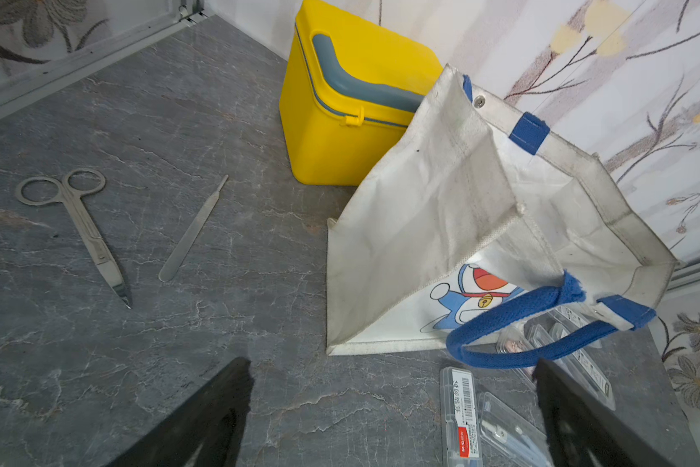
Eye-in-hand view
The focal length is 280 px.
If the image were rotated by two quarter turns, would the canvas bag seen at (488, 228) sit on the left or right? left
Which side of centre, right or left, is the only one the part of the canvas bag seen at (488, 228) is present in? right
